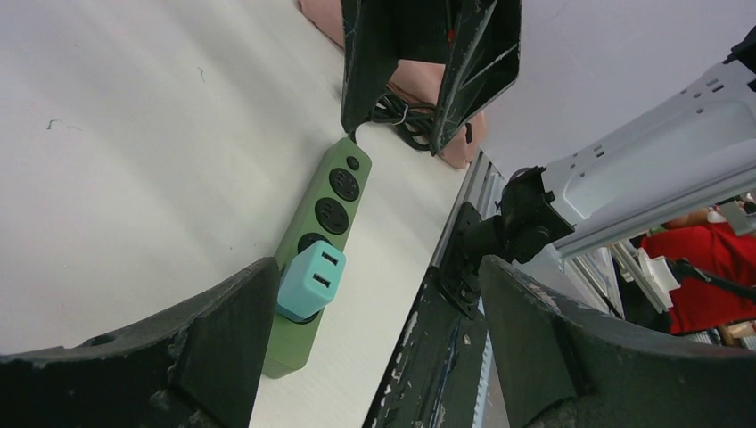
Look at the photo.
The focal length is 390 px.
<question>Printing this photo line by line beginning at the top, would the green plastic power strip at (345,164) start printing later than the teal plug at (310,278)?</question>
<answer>no</answer>
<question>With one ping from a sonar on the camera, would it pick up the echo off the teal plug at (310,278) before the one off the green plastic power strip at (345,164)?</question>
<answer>yes</answer>
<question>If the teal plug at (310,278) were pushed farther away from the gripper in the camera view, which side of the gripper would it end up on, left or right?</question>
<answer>left</answer>
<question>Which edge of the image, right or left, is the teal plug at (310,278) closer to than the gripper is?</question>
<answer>left</answer>
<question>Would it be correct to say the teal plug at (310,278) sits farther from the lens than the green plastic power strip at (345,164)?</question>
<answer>no</answer>
